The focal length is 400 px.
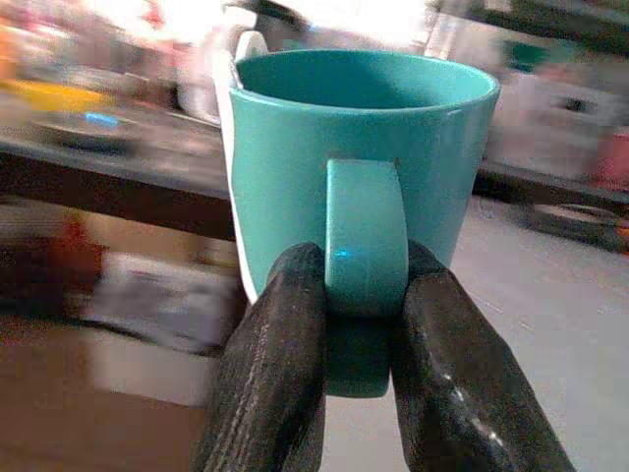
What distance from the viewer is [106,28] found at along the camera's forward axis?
43.85 inches

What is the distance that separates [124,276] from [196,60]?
24.48 inches

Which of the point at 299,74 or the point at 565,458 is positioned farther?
the point at 299,74

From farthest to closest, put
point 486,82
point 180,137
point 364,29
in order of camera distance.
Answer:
point 364,29, point 180,137, point 486,82

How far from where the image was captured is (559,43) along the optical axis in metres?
0.99

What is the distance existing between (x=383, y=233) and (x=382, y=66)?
0.11 m

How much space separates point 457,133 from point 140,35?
1.12m

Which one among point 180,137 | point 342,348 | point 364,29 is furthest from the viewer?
point 364,29

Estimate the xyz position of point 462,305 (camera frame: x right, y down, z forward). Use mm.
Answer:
(25, 13, 66)

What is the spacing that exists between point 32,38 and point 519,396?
1.29 m

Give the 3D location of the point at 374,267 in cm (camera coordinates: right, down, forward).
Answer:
(1.1, 0.7, 7.0)

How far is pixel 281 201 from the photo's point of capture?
0.11 meters

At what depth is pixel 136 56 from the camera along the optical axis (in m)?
1.02

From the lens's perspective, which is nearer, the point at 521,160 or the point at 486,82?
the point at 486,82

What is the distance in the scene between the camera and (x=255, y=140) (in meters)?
0.10

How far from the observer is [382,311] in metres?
0.07

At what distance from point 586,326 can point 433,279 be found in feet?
1.42

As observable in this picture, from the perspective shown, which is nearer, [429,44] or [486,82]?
[486,82]

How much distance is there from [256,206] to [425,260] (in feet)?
0.18

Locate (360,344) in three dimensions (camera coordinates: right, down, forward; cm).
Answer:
(0.9, 2.2, 7.7)

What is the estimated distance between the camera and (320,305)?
0.07 meters

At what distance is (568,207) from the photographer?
0.87 m

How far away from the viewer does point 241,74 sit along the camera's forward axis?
143 mm
